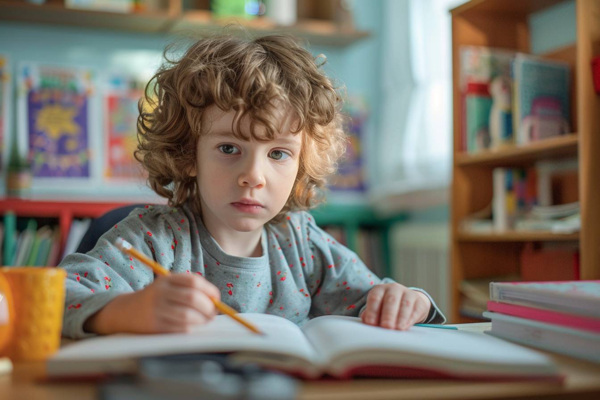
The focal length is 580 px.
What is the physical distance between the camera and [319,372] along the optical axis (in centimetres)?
50

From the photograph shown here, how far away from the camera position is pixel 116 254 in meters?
0.83

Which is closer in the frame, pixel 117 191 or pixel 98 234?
pixel 98 234

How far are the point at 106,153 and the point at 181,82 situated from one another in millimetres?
1758

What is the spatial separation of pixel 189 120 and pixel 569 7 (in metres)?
1.52

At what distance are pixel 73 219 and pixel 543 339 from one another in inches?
80.0

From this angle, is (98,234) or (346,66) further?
(346,66)

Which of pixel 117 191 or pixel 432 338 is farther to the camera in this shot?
pixel 117 191

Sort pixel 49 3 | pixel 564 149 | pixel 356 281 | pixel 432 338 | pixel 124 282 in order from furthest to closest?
pixel 49 3
pixel 564 149
pixel 356 281
pixel 124 282
pixel 432 338

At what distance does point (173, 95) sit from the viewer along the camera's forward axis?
3.35ft

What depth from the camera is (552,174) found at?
1.84m

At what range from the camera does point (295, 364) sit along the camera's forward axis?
0.50 metres

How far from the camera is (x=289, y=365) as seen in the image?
0.50m

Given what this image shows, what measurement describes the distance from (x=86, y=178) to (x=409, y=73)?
1.56 meters

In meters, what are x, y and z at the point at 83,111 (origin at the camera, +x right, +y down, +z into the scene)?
(-0.97, -0.40, 2.59)

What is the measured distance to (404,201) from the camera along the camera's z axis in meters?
2.68

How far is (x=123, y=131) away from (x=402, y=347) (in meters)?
2.35

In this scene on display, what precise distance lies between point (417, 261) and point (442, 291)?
21 centimetres

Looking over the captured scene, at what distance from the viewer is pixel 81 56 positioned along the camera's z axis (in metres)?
2.59

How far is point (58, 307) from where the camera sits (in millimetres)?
576

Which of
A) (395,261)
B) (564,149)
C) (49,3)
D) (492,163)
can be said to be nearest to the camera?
(564,149)

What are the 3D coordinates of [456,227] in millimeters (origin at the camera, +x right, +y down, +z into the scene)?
(526, 94, 1940)

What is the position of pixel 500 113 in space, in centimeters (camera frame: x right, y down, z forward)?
(65, -28, 185)
